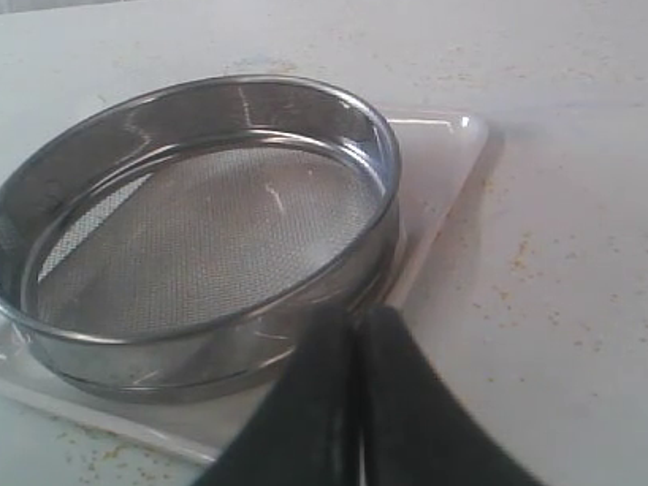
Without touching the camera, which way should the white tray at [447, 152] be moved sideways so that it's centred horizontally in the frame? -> left
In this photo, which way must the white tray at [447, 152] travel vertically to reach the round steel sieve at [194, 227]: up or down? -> down
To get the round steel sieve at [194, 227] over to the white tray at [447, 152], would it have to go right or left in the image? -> right
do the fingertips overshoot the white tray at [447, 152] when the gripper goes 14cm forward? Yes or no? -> no
